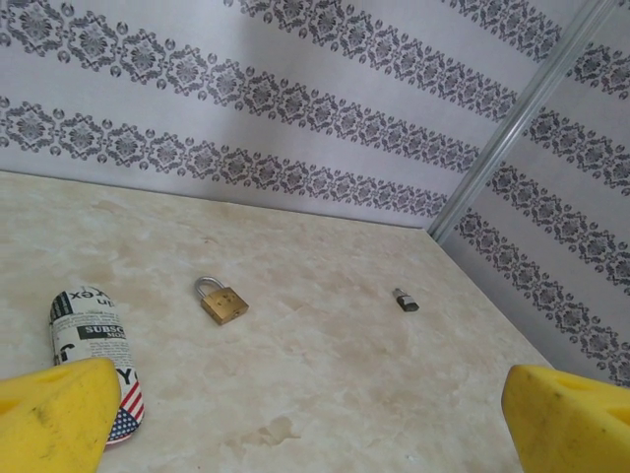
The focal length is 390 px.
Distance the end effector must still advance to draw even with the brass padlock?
About 33.1 centimetres.

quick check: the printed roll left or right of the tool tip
Left.

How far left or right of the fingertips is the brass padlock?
Left: 10.9 centimetres.

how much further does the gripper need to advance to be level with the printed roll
About 21.2 centimetres.

